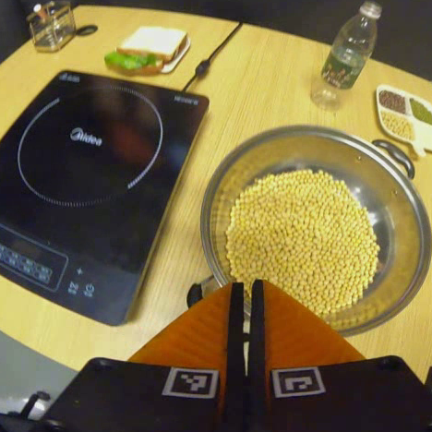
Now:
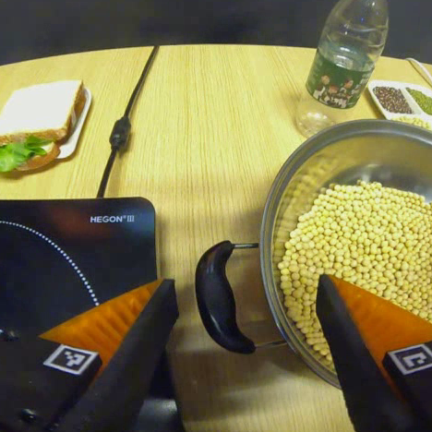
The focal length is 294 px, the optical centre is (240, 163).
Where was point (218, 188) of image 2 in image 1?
[245, 114]
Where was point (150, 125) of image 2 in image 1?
[221, 68]
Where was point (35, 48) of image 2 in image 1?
[149, 3]
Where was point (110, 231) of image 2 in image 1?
[178, 108]
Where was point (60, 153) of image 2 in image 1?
[163, 69]
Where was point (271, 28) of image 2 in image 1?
[329, 29]
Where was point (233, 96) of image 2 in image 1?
[278, 68]
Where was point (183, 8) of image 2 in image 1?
[267, 1]
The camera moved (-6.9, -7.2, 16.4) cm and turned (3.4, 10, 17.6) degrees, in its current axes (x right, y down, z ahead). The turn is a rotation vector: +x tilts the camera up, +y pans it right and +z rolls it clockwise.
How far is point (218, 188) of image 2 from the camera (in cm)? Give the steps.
Same point in image 1: (245, 114)
Lens distortion: too large to triangulate
Depth by eye ~ 26.9 cm
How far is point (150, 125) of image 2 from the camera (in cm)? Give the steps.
Same point in image 1: (221, 68)
Lens distortion: too large to triangulate
Depth by eye ~ 31.2 cm
